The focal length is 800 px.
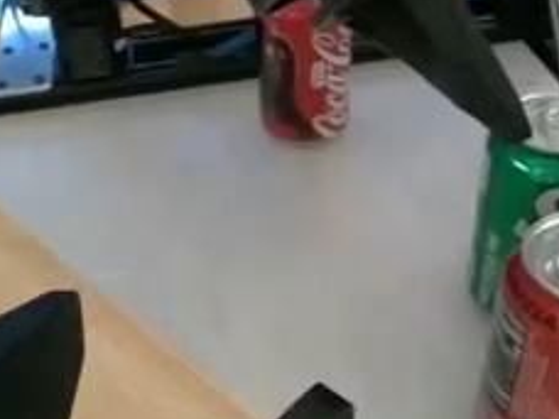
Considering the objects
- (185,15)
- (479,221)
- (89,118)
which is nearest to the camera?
(479,221)

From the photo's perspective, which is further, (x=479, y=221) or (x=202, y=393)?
(x=479, y=221)

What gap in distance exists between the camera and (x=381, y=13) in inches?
9.61

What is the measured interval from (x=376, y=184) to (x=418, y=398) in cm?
17.5

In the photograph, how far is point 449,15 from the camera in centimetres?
23.7

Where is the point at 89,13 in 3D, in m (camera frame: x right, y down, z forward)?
(-0.150, -0.155, 0.621)

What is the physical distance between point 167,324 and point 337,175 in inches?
6.58

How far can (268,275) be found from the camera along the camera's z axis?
19.03 inches

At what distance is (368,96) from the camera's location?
2.051ft

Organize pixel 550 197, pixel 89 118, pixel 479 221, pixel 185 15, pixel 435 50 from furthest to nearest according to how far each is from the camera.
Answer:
pixel 185 15
pixel 89 118
pixel 479 221
pixel 550 197
pixel 435 50

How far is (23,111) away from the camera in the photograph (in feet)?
2.064

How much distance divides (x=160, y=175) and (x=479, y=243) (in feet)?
0.779

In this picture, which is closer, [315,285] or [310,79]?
[315,285]

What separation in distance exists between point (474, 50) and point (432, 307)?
24.0 centimetres

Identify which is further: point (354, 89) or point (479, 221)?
point (354, 89)

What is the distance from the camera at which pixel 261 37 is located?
1.773 feet

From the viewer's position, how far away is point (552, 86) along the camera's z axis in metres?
0.624

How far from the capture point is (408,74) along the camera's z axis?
2.115ft

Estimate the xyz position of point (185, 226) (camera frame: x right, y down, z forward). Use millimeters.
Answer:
(-62, 11, 520)

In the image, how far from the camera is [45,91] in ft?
2.045

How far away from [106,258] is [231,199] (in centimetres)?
9.4

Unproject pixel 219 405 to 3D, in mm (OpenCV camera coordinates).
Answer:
(-18, 59, 240)

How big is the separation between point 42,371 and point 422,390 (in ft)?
1.123
